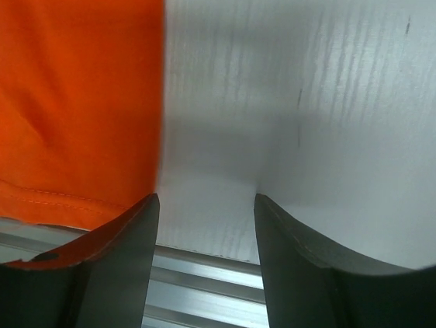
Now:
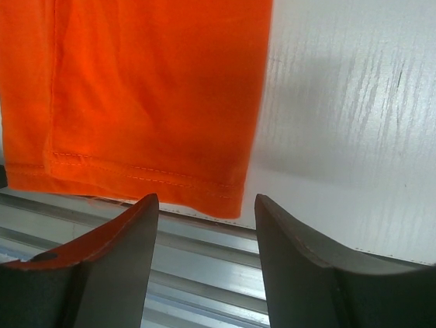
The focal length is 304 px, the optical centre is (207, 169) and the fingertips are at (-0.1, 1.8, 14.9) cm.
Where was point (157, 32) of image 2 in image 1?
[39, 36]
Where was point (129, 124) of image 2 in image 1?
[17, 142]
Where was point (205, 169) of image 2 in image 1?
[105, 192]
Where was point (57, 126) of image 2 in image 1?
out of view
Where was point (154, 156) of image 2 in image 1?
[49, 177]
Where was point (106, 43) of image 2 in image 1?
out of view
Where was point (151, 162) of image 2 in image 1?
[46, 184]
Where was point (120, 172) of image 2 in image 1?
[14, 195]
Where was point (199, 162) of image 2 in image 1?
[98, 184]
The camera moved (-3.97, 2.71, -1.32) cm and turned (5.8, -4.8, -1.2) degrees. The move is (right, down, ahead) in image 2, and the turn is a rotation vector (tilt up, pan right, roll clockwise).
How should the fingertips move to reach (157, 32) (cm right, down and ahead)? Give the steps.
In image 1: (39, 36)
Lens distortion: small
Corrected for the turn = (39, 36) rotated by (-5.8, 4.8, 1.2) degrees = (79, 73)
Disparity in x = 79 − 157 = -78 px
Pixels from centre = 79 − 207 = -128 px
Depth = (focal length × move right − pixels from centre × move ahead) ÷ disparity = (304 × (-3.97) − (-128) × (-1.32)) ÷ (-78) = (-1206.88 − 168.96) ÷ (-78) = -1375.84 ÷ (-78) = 17.6 cm
Right of the camera = (x − centre x) × depth ÷ focal length = (157 − 207) × 17.6 ÷ 304 = -2.9 cm
Down from the camera = (y − centre y) × depth ÷ focal length = (32 − 169) × 17.6 ÷ 304 = -7.9 cm
Offset = (right, down, depth) − fingertips = (-2.9, -7.9, 17.6) − (-0.1, 1.8, 14.9) = (-2.8, -9.7, 2.7) cm
Is that point where the fingertips would close? no
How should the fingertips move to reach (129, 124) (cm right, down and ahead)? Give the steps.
In image 1: (17, 142)
Lens distortion: small
Corrected for the turn = (17, 142) rotated by (-5.8, 4.8, 1.2) degrees = (52, 170)
Disparity in x = 52 − 129 = -77 px
Pixels from centre = 52 − 207 = -155 px
Depth = (focal length × move right − pixels from centre × move ahead) ÷ disparity = (304 × (-3.97) − (-155) × (-1.32)) ÷ (-77) = (-1206.88 − 204.6) ÷ (-77) = -1411.48 ÷ (-77) = 18.3 cm
Right of the camera = (x − centre x) × depth ÷ focal length = (129 − 207) × 18.3 ÷ 304 = -4.7 cm
Down from the camera = (y − centre y) × depth ÷ focal length = (124 − 169) × 18.3 ÷ 304 = -2.7 cm
Offset = (right, down, depth) − fingertips = (-4.7, -2.7, 18.3) − (-0.1, 1.8, 14.9) = (-4.6, -4.5, 3.4) cm
Is that point where the fingertips would close? no
